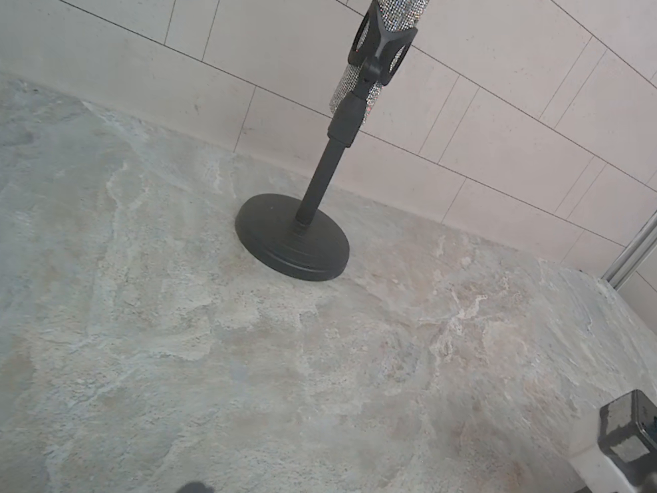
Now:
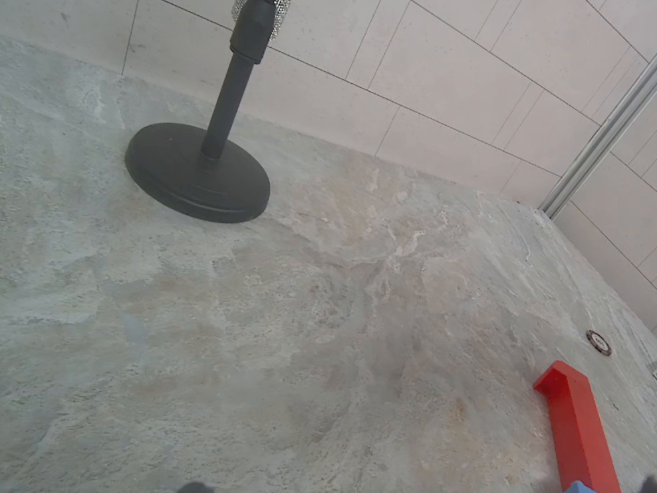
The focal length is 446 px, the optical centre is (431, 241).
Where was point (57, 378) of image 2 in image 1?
[178, 405]
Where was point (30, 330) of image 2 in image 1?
[161, 364]
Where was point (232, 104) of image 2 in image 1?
[324, 180]
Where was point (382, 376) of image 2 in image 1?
[442, 433]
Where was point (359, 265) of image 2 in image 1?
[424, 325]
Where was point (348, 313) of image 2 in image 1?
[413, 369]
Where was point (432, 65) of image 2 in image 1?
[497, 141]
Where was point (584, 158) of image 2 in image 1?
[650, 229]
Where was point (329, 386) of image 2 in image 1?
[394, 436]
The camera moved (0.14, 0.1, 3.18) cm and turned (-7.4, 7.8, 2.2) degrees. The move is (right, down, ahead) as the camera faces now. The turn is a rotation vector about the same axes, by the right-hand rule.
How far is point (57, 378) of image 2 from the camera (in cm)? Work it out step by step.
Same point in image 1: (178, 405)
Lens distortion: small, but non-square pixels can throw off triangulation
Estimated depth ≈ 20.7 cm
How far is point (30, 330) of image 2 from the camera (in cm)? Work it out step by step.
Same point in image 1: (161, 364)
Lens distortion: small, but non-square pixels can throw off triangulation
Estimated depth ≈ 21.5 cm
